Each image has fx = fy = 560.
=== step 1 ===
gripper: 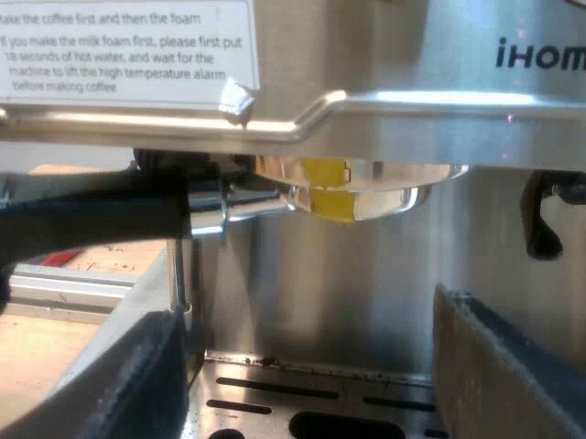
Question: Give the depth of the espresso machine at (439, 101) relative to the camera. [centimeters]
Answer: 12.4

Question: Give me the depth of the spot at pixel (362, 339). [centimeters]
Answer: 30.2

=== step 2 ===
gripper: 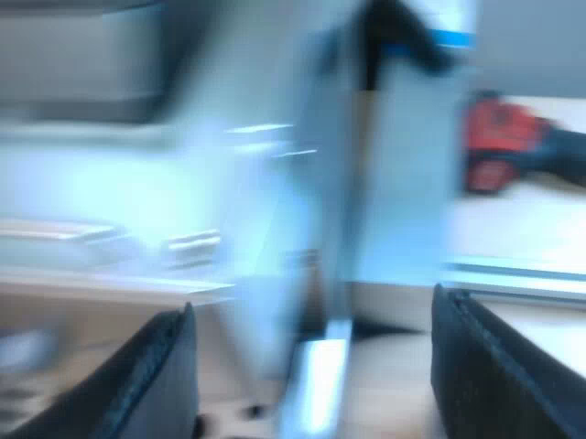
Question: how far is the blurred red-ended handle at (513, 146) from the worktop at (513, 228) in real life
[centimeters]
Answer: 8.0

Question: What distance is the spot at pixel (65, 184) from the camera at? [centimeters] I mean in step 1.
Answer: 19.6

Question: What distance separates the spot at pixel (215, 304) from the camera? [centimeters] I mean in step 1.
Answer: 30.9

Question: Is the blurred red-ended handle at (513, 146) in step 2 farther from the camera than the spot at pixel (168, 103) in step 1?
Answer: Yes.

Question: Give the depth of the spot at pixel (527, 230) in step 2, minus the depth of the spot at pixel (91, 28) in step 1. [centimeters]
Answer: 40.2

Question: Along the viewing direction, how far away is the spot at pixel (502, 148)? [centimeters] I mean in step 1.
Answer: 12.6

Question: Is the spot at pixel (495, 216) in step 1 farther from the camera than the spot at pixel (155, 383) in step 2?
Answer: Yes.

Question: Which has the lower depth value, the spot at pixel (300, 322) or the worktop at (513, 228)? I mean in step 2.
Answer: spot at pixel (300, 322)

